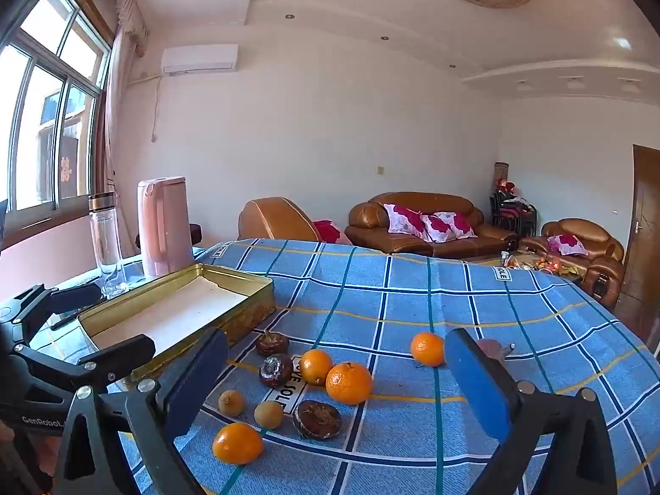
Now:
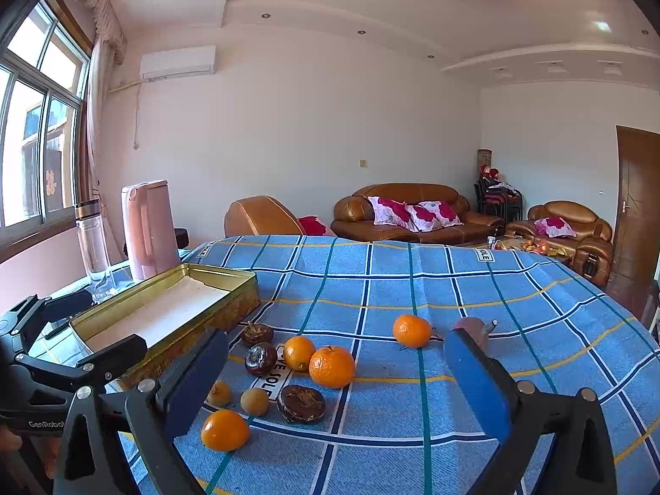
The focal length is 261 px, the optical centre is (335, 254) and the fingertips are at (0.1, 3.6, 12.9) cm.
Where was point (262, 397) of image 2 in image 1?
[277, 411]
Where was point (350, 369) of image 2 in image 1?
[368, 386]
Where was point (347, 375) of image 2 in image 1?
[364, 391]
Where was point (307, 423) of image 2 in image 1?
[321, 440]
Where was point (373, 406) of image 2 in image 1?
[388, 424]
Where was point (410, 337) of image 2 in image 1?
[427, 355]
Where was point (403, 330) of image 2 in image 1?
[421, 349]
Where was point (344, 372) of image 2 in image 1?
[362, 388]
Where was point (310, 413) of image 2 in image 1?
[326, 430]
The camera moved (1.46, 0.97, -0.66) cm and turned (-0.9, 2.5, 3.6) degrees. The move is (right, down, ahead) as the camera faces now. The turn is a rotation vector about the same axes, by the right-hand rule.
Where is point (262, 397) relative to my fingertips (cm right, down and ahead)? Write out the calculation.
Same point in image 1: (277, 411)
Lens distortion: too large to triangulate
Estimated depth: about 20.1 cm
Right of the camera: about -6.5 cm
Down from the camera: about 12.8 cm
From the fingertips = (right, down, depth) - fingertips = (-6.5, 12.8, 20.1) - (0.1, 3.6, 12.9) = (-6.6, 9.2, 7.2) cm
If I closed now, would that point be between the fingertips? no
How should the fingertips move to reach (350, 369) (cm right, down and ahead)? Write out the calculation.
Same point in image 1: (368, 386)
Lens distortion: too large to triangulate
Estimated depth: about 23.5 cm
Right of the camera: about 1.5 cm
Down from the camera: about 11.1 cm
From the fingertips = (right, down, depth) - fingertips = (1.5, 11.1, 23.5) - (0.1, 3.6, 12.9) = (1.4, 7.5, 10.6) cm
If I closed now, would that point be between the fingertips? no
